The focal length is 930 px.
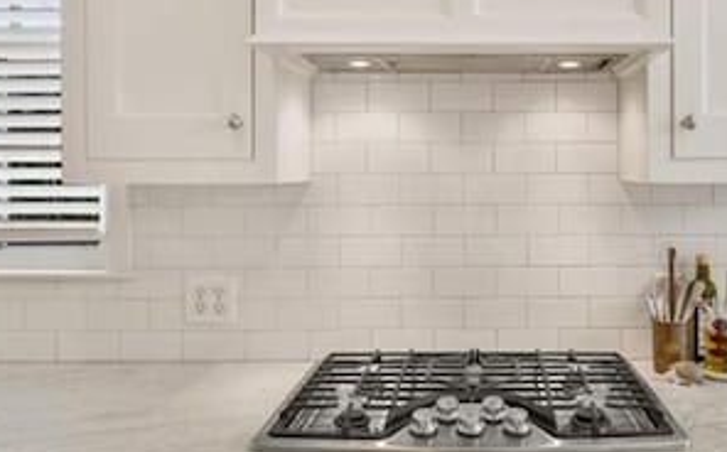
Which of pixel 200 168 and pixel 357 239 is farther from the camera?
pixel 357 239

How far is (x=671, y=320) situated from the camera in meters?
2.05

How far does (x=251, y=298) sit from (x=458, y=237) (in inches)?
20.4

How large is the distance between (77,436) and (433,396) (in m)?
0.64

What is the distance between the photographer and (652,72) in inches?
71.2

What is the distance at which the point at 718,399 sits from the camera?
5.98 feet

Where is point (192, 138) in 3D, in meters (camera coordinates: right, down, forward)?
(-0.33, -0.17, 1.91)

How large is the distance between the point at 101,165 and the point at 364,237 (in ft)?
2.07

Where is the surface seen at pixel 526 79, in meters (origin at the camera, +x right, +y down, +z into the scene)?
(0.39, -0.35, 2.19)

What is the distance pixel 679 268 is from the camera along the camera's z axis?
2164 millimetres

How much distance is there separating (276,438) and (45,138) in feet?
3.65

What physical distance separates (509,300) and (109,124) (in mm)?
980

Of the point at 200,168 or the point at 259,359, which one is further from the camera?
the point at 259,359

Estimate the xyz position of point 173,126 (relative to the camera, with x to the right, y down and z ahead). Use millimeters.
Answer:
(-373, -199, 1909)

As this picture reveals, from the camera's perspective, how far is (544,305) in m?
2.21

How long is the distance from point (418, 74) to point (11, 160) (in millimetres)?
997

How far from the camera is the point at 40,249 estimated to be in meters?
2.38

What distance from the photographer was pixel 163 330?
2315 millimetres

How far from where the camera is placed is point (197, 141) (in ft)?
6.25

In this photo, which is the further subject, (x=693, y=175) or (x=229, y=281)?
(x=229, y=281)

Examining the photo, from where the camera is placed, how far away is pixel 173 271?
231 cm
